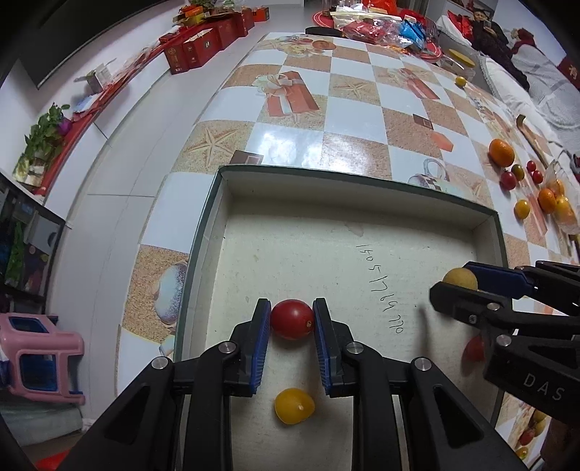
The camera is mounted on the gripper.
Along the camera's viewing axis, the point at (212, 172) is 0.16 meters out.
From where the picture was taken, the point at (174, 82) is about 1.16 meters away.
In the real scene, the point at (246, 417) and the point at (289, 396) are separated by 0.04 meters, point to point.
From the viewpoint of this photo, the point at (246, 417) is 0.11 meters away.
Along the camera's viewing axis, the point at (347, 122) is 0.19 meters out.
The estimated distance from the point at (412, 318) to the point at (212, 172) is 0.18 meters.
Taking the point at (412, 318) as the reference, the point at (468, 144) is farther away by 0.06 meters.
